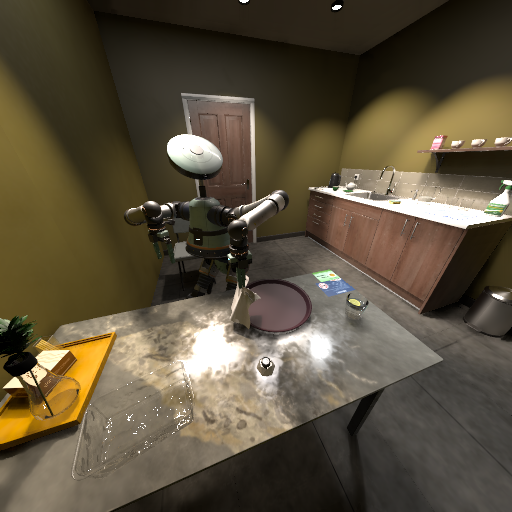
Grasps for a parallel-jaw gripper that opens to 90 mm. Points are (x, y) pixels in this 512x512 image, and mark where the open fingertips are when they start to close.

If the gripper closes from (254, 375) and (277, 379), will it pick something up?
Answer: No

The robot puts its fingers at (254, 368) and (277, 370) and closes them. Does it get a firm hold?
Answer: Yes

